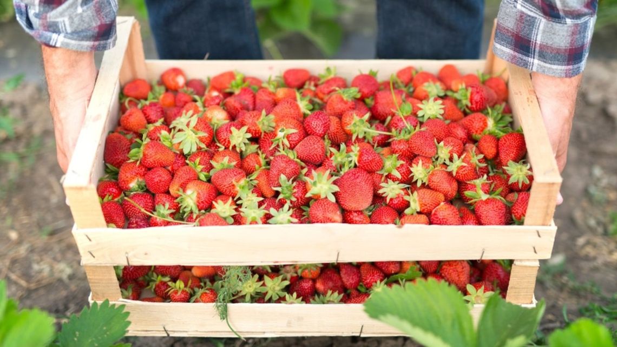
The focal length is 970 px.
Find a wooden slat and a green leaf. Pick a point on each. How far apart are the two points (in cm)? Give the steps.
Wooden slat: pixel (314, 246), depth ≈ 101.2 cm
Green leaf: pixel (95, 326), depth ≈ 96.7 cm
Offset in the image plane ≈ 23.2 cm
Depth offset = 101.2 − 96.7 = 4.5 cm
Total distance = √(offset in the image plane² + depth offset²) = √(23.2² + 4.5²) = 23.6 cm
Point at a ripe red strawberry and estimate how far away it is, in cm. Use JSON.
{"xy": [355, 189], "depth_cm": 103.3}
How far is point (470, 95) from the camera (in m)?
1.16
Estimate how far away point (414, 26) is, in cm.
137.2
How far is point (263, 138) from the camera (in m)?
1.11
